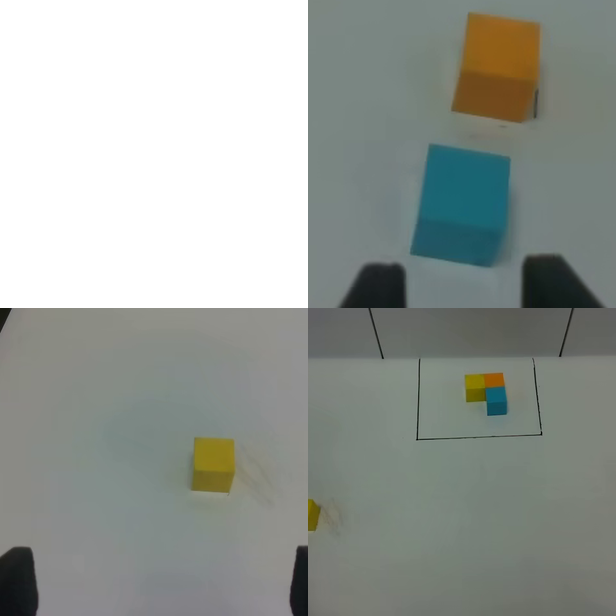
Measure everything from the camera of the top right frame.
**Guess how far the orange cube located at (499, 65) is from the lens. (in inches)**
16.1 inches

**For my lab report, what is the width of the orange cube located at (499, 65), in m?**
0.041 meters

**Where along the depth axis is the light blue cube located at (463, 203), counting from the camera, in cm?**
36.1 centimeters

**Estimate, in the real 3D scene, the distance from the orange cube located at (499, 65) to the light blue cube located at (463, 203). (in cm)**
8.4 centimeters

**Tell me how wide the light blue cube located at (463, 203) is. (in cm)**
4.0 centimeters

